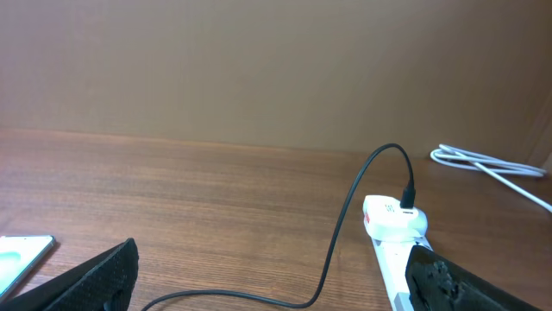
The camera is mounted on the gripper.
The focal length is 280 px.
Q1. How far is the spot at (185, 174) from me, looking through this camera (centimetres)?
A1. 50.1 centimetres.

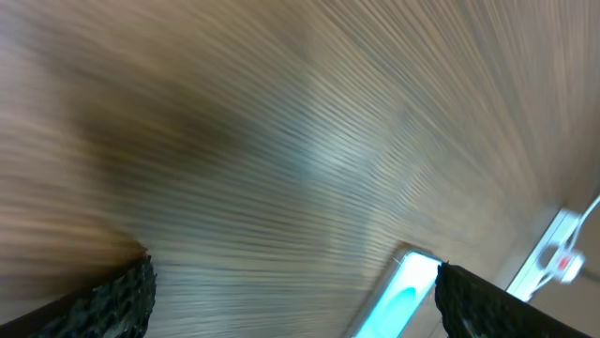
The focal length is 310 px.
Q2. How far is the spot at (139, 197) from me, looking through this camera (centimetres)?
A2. 8.7 centimetres.

